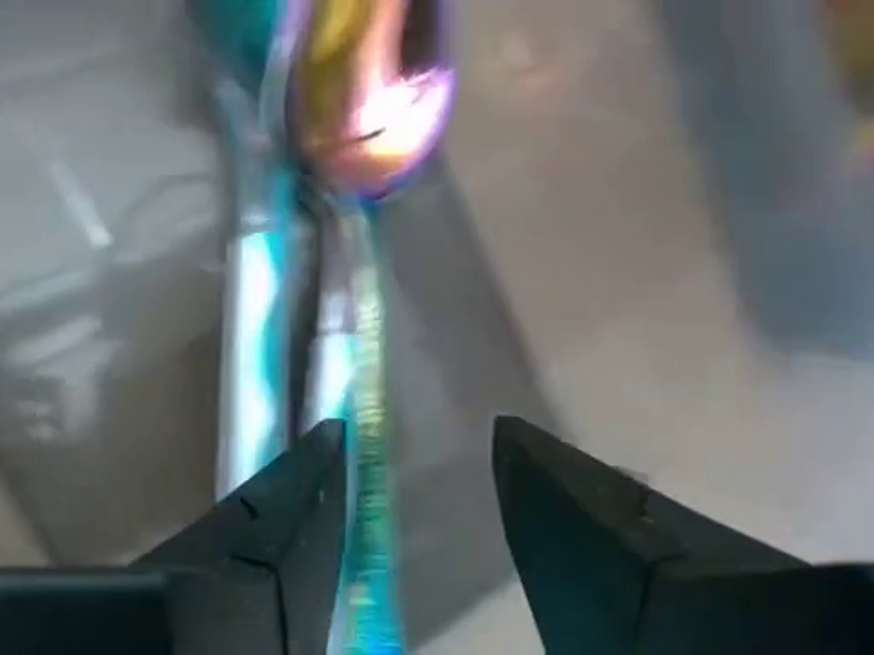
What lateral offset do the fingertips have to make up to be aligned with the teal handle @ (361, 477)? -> left: 10 millimeters
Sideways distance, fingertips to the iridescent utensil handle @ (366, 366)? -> left: 9 millimeters
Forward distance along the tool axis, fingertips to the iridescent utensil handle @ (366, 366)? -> approximately 11 millimeters
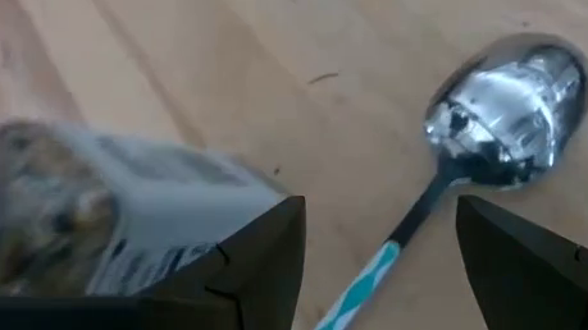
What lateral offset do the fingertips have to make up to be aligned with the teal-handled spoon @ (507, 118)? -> right: 35 millimeters
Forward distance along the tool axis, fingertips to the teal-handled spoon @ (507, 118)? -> approximately 11 millimeters
